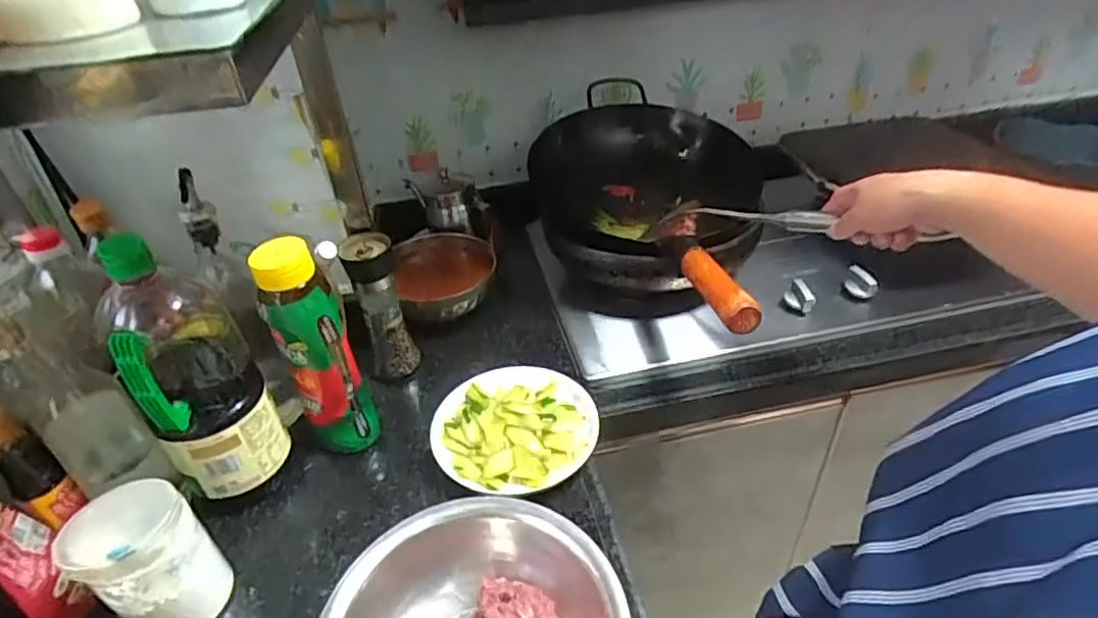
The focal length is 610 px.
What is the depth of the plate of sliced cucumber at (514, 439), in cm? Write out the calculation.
Edge pixels: (429, 430), (599, 430)
True span ≈ 18.7 cm
Apparent span = 599 - 429 = 170 px
Depth = focal length × true span / apparent span = 610 × 18.7 / 170 = 67.1 cm
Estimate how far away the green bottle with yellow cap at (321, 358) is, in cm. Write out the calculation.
Edge pixels: (267, 239), (363, 451)
True span ≈ 23.8 cm
Apparent span = √((363 - 267)² + (451 - 239)²) = 233 px
Depth = focal length × true span / apparent span = 610 × 23.8 / 233 = 62.3 cm
